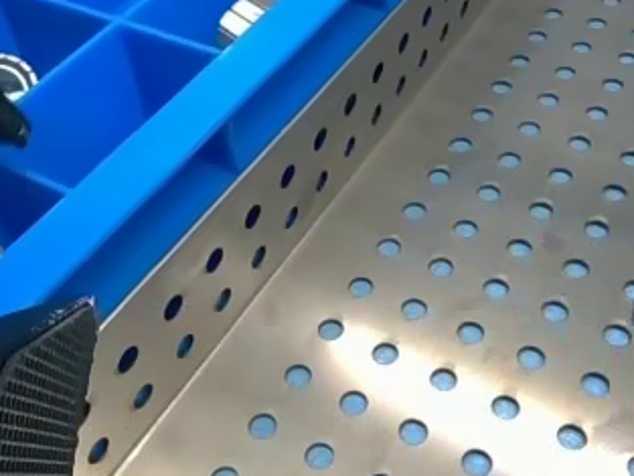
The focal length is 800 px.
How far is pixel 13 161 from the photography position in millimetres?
212

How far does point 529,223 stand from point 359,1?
79 mm

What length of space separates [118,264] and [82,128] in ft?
0.27

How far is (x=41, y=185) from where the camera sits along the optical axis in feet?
0.63

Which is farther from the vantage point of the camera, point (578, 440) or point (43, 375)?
point (578, 440)

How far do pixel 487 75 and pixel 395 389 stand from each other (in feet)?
0.41

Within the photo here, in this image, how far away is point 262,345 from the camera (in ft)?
0.68

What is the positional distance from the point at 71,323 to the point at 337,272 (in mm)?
133

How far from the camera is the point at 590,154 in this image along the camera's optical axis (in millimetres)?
249

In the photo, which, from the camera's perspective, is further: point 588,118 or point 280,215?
point 588,118

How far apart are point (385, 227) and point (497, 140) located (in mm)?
51

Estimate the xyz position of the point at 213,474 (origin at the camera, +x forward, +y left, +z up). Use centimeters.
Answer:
(18.7, 2.4, -5.5)

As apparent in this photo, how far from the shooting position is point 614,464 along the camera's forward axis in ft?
0.60

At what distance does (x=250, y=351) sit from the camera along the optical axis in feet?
0.68

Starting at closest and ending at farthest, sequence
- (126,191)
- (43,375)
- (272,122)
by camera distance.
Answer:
1. (43,375)
2. (126,191)
3. (272,122)

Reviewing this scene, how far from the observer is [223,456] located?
7.43 inches

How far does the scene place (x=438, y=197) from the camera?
239mm

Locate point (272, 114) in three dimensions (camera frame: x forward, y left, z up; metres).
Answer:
(0.194, 0.011, 0.030)

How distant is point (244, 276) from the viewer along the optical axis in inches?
8.12

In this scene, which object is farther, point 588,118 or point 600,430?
point 588,118

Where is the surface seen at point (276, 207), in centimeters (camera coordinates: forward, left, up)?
(20.8, 1.1, 0.8)

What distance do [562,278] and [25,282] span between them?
0.14 metres

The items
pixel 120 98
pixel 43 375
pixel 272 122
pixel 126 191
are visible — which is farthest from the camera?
pixel 120 98
